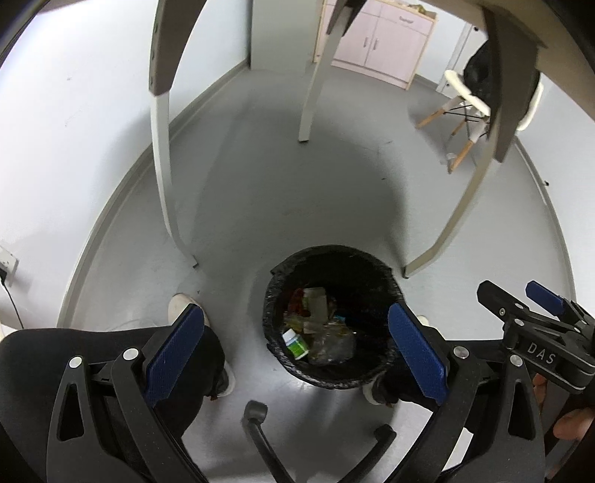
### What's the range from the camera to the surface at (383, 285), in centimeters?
Maybe 41.6 cm.

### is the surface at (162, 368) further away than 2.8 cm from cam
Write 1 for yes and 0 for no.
1

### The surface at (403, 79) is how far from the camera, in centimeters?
It's about 133.4 cm away.

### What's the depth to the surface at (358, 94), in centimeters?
About 121.1 cm.

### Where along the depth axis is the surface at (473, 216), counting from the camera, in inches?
Roughly 33.9 in.

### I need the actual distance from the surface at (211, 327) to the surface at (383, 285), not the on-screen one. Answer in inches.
17.5 in

